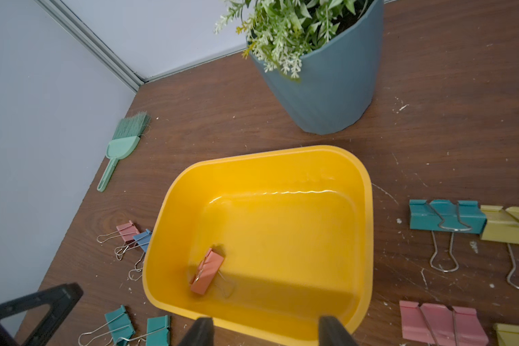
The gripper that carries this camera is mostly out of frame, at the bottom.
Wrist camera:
Q1. Say how the jaws should travel, in their own frame, to arrive at the pink clip near (472, 337).
a) right by 15.1 centimeters / down by 6.4 centimeters / forward by 4.2 centimeters
b) left by 15.1 centimeters / up by 6.4 centimeters / forward by 4.2 centimeters
c) right by 15.1 centimeters / up by 6.4 centimeters / forward by 4.2 centimeters
d) left by 15.1 centimeters / down by 6.4 centimeters / forward by 4.2 centimeters
A1. a

Q2. How far is the teal binder clip near (436, 217) in front of your fingers, counting only the direction they point?
a) 11.4 centimeters
b) 16.7 centimeters
A2. a

Q3. teleop check: sideways distance from claw to the teal binder clip near (436, 217)?
a) left by 15.8 centimeters
b) right by 15.8 centimeters
A3. b

